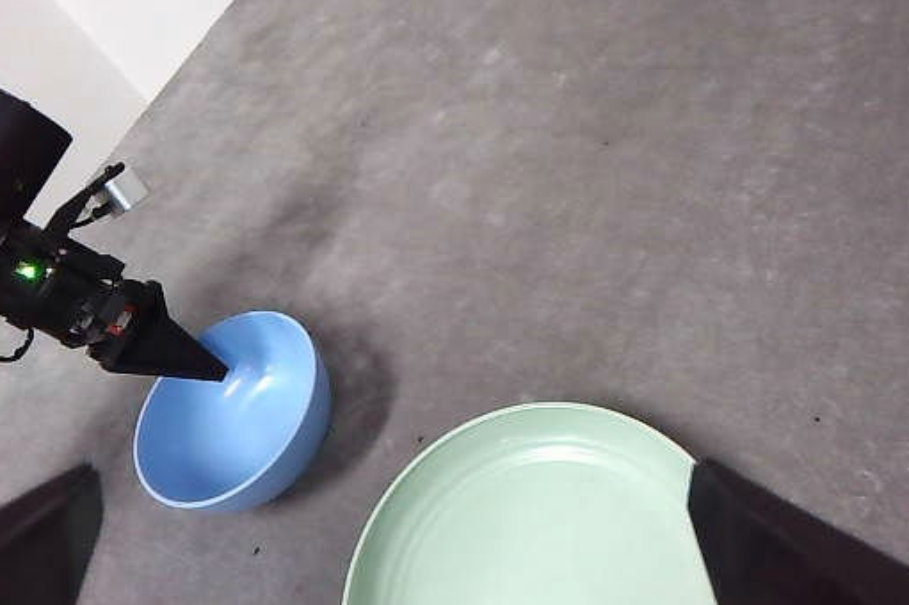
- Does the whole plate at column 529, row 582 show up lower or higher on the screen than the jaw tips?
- lower
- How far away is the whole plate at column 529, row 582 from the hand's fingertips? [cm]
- about 30.6 cm
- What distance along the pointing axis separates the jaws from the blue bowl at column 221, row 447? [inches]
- about 14.1 in
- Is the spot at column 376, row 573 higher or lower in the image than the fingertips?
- lower
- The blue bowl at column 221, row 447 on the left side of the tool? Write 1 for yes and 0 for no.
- 1
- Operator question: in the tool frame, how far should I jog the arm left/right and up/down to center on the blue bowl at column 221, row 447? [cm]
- left by 11.6 cm, down by 21.7 cm
